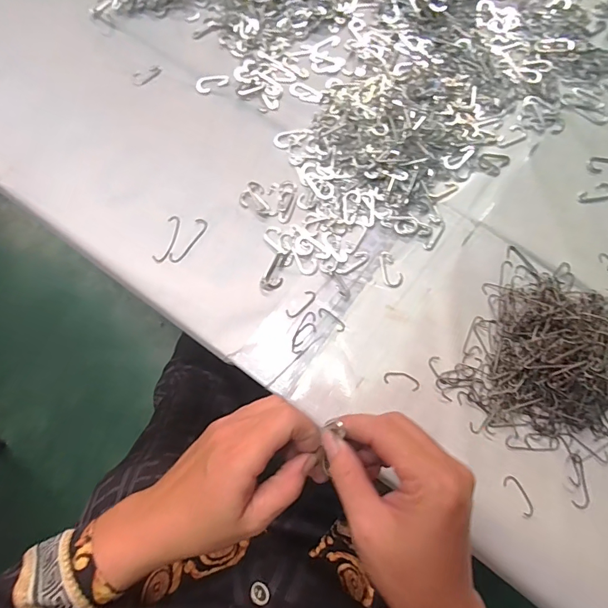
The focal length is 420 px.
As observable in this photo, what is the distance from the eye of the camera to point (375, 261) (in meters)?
0.42

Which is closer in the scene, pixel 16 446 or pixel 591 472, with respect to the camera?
pixel 591 472

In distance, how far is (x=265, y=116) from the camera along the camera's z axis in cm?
46.6

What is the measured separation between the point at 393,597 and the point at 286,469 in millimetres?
89

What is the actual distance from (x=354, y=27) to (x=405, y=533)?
1.765 ft

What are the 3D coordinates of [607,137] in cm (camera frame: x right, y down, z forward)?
(33.0, -18.1, 45.2)

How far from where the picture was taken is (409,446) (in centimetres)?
21.9

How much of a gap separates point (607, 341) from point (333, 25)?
45.7cm

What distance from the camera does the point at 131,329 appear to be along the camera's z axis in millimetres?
1225

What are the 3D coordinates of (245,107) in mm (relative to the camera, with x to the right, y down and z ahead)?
(-65, -221, 468)

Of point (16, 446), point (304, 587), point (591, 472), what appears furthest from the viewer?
point (16, 446)

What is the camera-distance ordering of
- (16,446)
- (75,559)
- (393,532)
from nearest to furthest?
(393,532), (75,559), (16,446)

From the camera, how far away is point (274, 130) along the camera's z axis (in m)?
0.46

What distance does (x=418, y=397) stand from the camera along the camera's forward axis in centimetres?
38.1

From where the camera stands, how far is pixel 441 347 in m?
0.39

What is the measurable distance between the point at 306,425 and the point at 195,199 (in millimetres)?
285

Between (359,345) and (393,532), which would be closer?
(393,532)

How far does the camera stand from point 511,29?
19.52 inches

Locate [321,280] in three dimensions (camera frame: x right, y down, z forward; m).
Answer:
(0.017, -0.023, 0.411)

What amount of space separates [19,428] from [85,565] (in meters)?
1.17

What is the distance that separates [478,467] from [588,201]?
0.977 feet

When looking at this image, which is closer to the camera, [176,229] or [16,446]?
[176,229]

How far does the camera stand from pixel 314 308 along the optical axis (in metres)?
0.40
